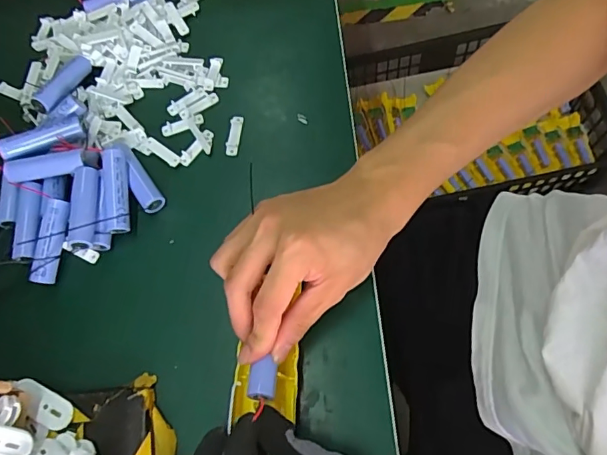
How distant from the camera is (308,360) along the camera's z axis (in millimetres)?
351

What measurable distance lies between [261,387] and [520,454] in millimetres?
271

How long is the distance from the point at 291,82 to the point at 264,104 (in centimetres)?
3.2

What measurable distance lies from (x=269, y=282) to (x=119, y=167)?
0.557ft

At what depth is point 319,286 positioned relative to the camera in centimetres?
31.8

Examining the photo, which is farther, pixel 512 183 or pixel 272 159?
pixel 512 183

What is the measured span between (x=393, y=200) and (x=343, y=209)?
38mm

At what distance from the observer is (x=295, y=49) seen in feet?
1.48

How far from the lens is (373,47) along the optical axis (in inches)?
51.92

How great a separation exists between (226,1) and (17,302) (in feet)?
1.06

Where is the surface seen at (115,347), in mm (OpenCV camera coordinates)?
(-138, 88, 365)

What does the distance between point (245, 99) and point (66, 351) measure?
0.25 metres

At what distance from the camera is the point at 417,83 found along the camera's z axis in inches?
48.29

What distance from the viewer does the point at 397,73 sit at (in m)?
1.21

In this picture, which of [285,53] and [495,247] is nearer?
[285,53]

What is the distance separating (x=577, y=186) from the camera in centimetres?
107.6

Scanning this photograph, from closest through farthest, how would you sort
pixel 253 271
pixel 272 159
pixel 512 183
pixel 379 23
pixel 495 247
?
1. pixel 253 271
2. pixel 272 159
3. pixel 495 247
4. pixel 512 183
5. pixel 379 23

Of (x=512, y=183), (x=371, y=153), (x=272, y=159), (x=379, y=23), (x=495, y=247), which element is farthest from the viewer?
(x=379, y=23)

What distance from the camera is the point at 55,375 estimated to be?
35.3 cm

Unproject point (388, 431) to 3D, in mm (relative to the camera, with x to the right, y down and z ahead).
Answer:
(57, 138, 335)

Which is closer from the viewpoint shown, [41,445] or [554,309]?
[41,445]

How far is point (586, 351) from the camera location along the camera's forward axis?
358 millimetres

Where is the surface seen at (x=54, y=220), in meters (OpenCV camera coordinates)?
(-0.188, -0.005, 0.375)
